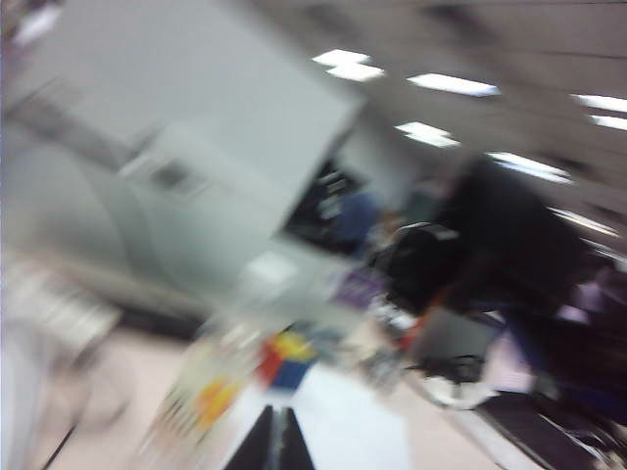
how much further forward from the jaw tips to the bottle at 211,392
208 millimetres
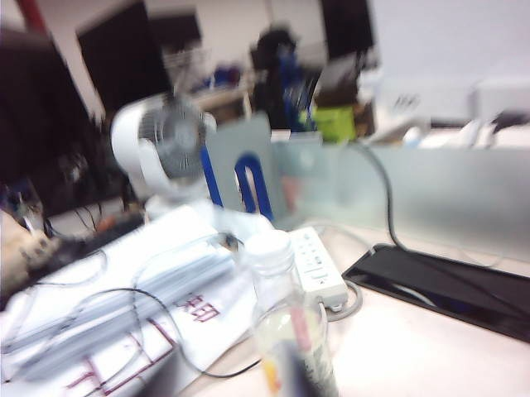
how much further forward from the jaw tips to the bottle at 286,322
137 millimetres
